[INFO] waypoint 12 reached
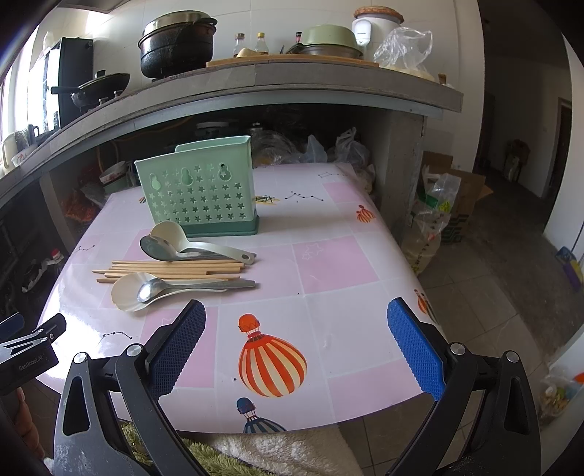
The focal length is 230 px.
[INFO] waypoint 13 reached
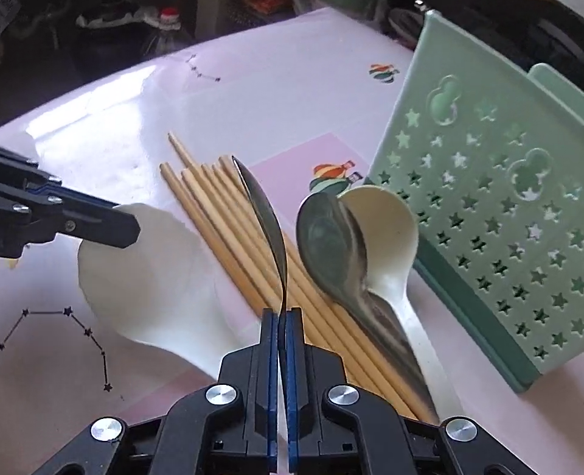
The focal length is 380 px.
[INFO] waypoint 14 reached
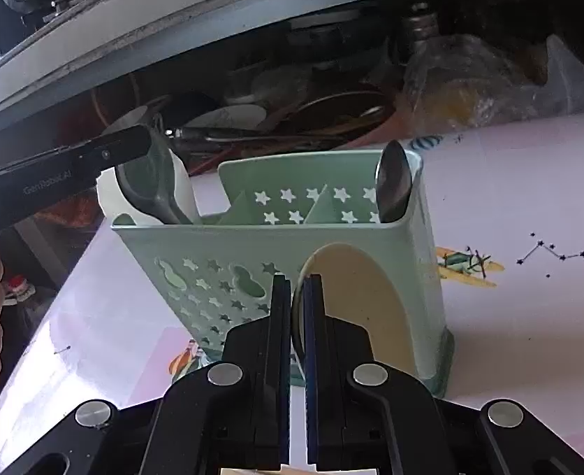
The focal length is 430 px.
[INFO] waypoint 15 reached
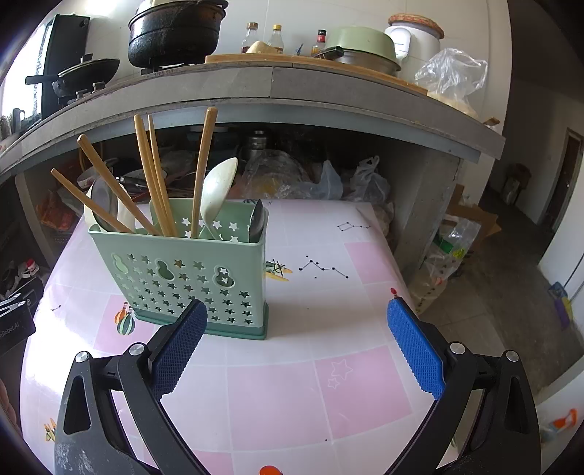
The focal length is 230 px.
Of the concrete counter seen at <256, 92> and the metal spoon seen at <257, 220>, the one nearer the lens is the metal spoon.
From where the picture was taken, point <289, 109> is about 36.1 centimetres away.
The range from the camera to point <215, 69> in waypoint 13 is 35.5 centimetres.
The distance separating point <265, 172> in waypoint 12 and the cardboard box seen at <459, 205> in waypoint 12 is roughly 98.5 centimetres.
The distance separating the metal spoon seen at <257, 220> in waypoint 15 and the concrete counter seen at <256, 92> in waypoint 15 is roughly 27.4 centimetres.
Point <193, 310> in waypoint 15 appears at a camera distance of 9.4 centimetres.
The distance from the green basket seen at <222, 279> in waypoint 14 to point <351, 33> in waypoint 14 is 69.7 centimetres.
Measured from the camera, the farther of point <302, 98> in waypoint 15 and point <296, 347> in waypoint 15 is point <302, 98> in waypoint 15.
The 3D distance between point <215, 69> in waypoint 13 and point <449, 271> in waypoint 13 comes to 29.8 centimetres.
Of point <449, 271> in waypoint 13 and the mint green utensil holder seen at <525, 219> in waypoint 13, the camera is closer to the mint green utensil holder seen at <525, 219> in waypoint 13.
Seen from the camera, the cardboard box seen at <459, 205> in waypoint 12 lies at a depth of 93.0 centimetres.
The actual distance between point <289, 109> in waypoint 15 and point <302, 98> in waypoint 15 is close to 4.6 centimetres.
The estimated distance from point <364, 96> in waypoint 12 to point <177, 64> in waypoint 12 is 58.8 centimetres.
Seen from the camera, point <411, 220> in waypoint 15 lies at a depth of 56.3 centimetres.
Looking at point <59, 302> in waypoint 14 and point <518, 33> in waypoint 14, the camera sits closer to point <59, 302> in waypoint 14.
